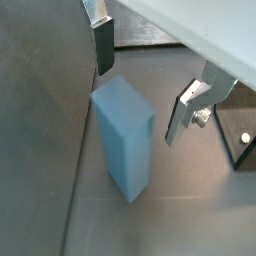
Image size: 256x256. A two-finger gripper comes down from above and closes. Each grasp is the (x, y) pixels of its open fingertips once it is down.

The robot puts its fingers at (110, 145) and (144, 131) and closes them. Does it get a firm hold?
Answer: No

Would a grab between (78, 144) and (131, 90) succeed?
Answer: Yes

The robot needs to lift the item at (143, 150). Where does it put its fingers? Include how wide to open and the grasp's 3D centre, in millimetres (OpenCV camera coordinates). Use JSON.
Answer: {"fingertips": [[97, 151], [156, 126]], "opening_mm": 60, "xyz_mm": [2, 7, 149]}

